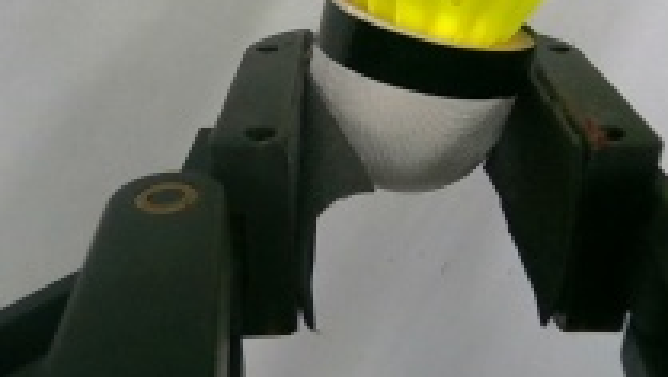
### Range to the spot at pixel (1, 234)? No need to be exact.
146 millimetres

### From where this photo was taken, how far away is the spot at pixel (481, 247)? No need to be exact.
165 millimetres

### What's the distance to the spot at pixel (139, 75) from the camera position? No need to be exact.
145 millimetres

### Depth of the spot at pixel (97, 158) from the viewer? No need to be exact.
147 millimetres

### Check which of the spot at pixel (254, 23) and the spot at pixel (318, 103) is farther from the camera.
the spot at pixel (254, 23)

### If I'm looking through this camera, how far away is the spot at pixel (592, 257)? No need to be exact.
82 millimetres

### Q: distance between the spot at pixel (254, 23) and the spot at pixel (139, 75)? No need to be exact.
26 millimetres

